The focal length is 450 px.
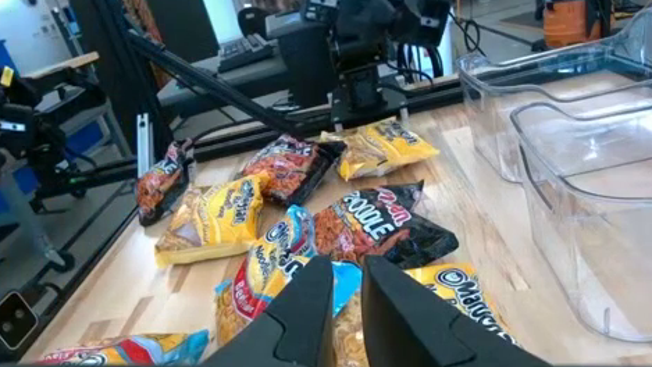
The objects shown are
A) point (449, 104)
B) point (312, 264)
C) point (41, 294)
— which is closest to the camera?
point (312, 264)

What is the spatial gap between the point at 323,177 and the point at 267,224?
0.10 metres

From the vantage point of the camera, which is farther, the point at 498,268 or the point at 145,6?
the point at 145,6

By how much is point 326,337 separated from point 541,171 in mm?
270

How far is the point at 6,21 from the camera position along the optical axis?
3348mm

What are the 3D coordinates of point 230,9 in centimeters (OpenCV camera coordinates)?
(-100.2, -180.5, 467.4)

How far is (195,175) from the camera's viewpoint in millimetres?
753

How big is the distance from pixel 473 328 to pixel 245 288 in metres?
0.28

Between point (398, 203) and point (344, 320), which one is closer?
point (344, 320)

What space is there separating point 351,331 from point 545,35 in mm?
4790

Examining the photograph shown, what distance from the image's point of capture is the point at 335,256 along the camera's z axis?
380 mm

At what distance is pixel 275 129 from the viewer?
0.76 meters

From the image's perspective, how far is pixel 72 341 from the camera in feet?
1.33

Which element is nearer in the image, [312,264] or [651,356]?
[312,264]

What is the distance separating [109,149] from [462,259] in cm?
340.8

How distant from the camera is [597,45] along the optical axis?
2.404ft

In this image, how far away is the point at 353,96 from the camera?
75.6cm

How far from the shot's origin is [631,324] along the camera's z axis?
0.944 ft

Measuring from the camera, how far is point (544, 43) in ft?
14.30

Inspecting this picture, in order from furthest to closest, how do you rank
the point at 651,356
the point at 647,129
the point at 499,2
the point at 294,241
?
the point at 499,2 → the point at 647,129 → the point at 294,241 → the point at 651,356

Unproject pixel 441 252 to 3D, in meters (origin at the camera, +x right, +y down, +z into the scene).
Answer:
(0.088, 0.053, 0.348)

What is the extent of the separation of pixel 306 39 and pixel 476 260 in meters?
0.81

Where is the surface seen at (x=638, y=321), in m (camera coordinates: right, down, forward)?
(0.197, 0.088, 0.288)
